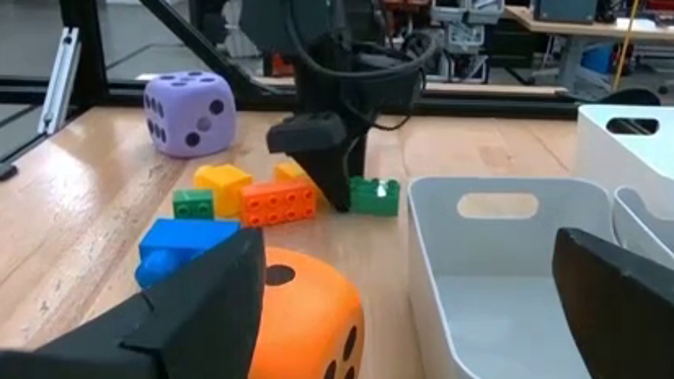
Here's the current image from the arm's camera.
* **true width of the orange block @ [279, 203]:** 4 centimeters.
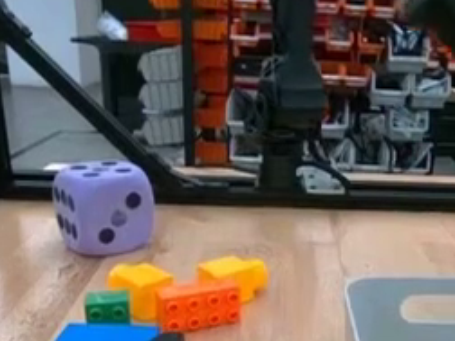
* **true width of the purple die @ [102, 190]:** 9 centimeters.
